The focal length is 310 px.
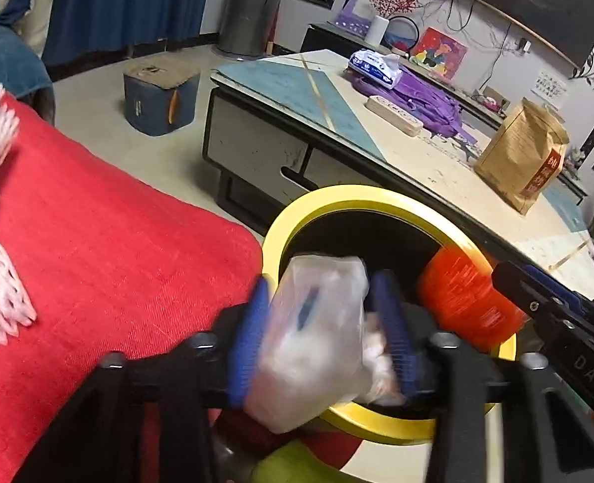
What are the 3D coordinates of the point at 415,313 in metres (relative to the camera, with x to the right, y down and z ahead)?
(0.038, 0.024, 0.092)

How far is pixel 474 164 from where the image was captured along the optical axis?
72.1cm

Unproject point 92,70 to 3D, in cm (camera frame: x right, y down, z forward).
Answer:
(-125.8, -96.6, 131.8)

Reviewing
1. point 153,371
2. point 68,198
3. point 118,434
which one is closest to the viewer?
point 118,434

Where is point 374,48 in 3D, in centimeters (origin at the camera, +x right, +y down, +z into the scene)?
(43.9, -111.0, 147.6)

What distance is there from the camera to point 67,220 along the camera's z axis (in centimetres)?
12.8

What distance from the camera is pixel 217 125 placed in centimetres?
74.3

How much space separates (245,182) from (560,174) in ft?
5.484

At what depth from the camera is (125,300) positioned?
117mm

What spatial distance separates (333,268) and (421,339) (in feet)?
0.147

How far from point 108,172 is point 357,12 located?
6.947 feet

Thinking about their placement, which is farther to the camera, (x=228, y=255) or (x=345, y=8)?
(x=345, y=8)

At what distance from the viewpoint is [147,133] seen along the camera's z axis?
1.094 metres

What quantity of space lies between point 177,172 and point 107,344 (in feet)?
3.322

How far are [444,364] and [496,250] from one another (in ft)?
1.967

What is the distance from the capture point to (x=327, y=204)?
309 mm

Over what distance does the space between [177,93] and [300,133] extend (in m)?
0.690

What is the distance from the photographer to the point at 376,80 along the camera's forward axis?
0.802m

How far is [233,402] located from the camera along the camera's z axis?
0.071 m

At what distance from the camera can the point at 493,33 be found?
1265 millimetres

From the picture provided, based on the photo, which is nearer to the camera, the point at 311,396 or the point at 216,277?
the point at 311,396

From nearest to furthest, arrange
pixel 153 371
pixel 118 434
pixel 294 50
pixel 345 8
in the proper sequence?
pixel 118 434, pixel 153 371, pixel 345 8, pixel 294 50

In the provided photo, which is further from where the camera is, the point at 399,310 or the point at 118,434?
the point at 399,310
